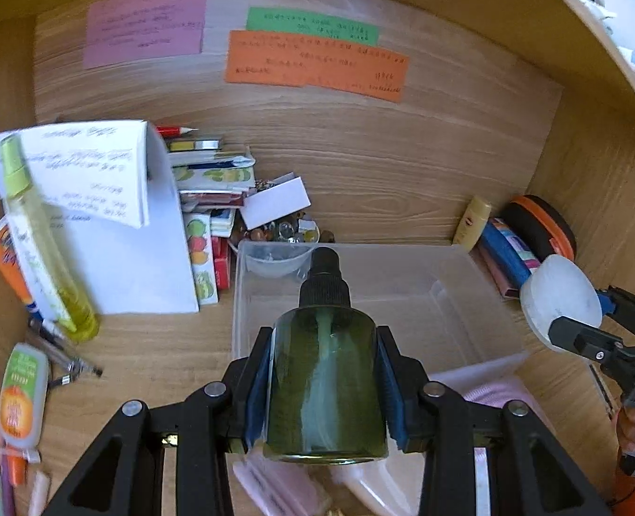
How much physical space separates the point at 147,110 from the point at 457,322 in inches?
17.44

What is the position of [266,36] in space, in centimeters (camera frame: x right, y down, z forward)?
(-5.6, -23.4, 23.6)

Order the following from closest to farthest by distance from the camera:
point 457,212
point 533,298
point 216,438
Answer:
point 216,438, point 533,298, point 457,212

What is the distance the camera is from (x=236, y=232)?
0.995 ft

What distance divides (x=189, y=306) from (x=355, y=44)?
0.343 m

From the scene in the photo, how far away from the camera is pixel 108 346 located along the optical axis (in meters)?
0.232

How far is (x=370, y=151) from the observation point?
353 millimetres

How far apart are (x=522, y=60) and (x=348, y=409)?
0.499 meters

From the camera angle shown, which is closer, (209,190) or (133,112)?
(209,190)

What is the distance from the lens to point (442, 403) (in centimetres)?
6.7

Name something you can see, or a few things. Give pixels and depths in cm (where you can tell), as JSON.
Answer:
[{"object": "clear plastic bin", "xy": [477, 297]}, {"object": "white notebook", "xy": [139, 240], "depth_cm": 22.4}, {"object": "jar", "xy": [561, 301], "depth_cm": 12.8}, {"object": "yellow-green spray bottle", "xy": [45, 250]}, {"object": "dark green spray bottle", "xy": [325, 381], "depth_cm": 8.0}]

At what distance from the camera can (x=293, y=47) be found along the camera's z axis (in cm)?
25.0

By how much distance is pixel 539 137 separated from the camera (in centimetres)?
36.9

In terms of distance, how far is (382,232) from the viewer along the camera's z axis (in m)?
0.441

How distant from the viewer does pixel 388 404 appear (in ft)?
0.262

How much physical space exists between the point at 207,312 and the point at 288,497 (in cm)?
21.4

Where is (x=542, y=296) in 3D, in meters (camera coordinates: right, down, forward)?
(0.139, 0.023, 0.138)

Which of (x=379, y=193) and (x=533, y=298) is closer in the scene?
(x=533, y=298)
